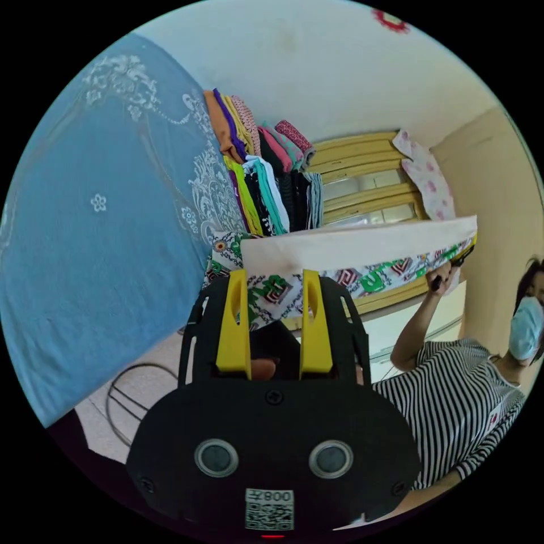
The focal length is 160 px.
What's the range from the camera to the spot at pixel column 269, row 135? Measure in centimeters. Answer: 87 cm
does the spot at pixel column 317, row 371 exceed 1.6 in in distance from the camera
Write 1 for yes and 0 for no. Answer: 1
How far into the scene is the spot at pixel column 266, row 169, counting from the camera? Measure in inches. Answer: 24 in
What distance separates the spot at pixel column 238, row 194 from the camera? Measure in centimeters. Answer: 62 cm
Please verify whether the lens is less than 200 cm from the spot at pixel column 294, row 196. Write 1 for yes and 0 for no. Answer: 1
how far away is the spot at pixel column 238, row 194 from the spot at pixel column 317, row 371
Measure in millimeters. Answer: 702 mm
